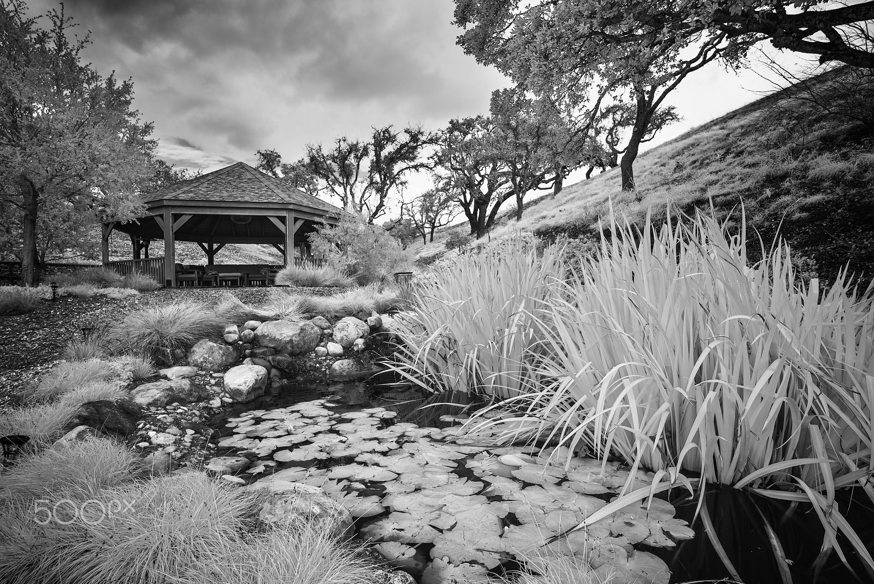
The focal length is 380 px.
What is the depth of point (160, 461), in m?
2.285
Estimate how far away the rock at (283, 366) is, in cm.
458.6
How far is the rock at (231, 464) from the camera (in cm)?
221.1
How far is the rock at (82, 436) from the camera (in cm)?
235.5
